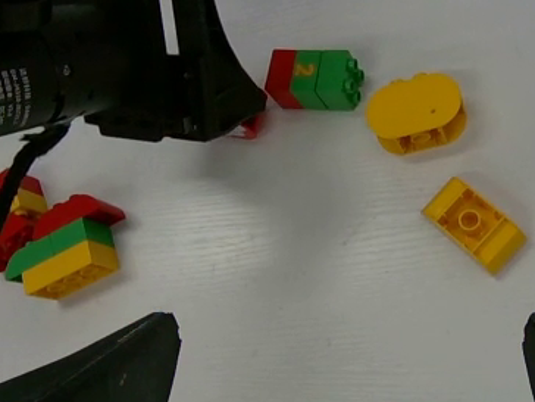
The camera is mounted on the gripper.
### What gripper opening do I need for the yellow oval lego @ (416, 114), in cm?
Approximately 6.0 cm.

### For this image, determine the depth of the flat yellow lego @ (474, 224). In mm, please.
Approximately 364 mm.

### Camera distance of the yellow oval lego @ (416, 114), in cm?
Approximately 37.0 cm.

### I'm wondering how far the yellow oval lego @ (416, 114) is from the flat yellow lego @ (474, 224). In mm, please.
Approximately 79 mm.

